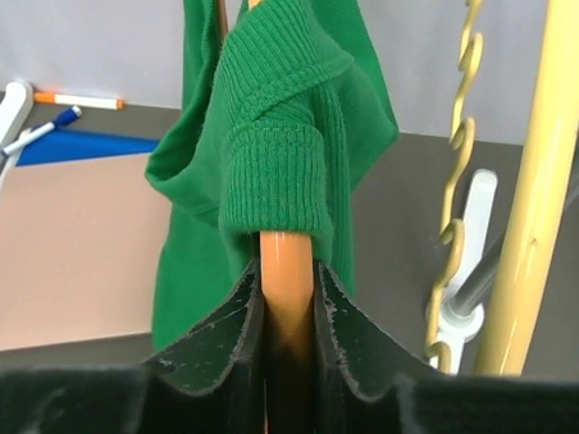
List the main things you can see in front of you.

green knit fabric, orange stick, yellow rack, pens, tan panel

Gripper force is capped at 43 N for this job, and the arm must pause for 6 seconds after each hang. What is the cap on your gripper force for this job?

My gripper force is capped at 43 N.

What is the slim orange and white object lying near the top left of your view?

a marker or pen

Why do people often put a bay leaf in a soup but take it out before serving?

It adds flavor while cooking, but it stays tough and is unpleasant to chew.

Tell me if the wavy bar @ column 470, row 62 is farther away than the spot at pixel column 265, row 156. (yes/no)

yes

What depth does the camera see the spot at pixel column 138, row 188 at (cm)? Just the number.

60.8

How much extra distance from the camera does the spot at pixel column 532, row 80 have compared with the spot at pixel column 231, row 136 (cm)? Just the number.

43.2

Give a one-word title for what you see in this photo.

Knitwear

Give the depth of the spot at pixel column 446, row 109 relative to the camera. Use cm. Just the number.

61.8

